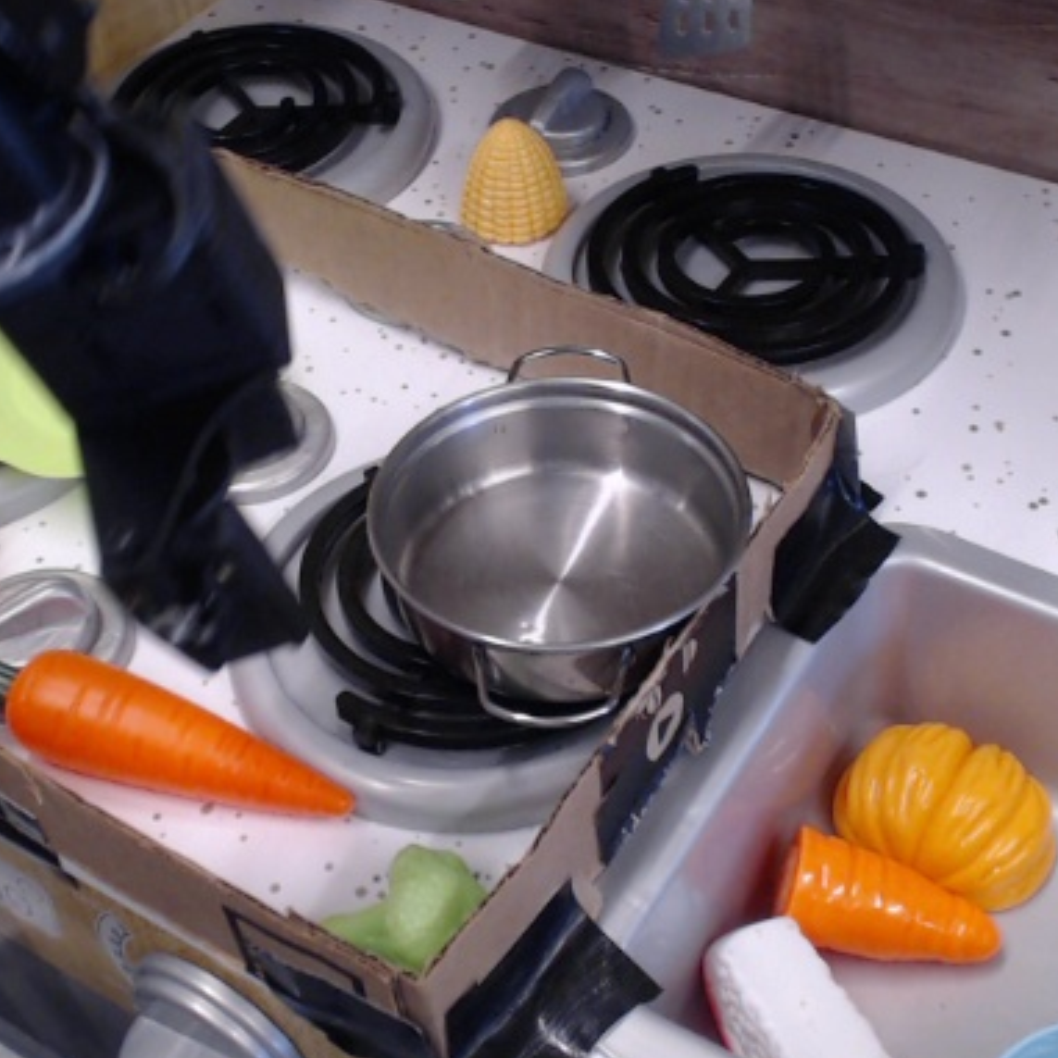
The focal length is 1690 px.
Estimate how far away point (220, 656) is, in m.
0.37
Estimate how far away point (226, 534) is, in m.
0.33
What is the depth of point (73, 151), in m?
0.30
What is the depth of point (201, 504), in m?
0.34
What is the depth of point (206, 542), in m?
0.32
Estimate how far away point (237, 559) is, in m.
0.33
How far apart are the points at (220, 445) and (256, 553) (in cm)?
7.1
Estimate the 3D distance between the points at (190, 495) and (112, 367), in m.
0.03
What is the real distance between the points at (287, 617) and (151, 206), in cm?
9.6
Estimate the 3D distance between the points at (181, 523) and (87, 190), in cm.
6.6
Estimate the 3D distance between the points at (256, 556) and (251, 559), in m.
0.004
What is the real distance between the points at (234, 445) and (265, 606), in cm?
7.0
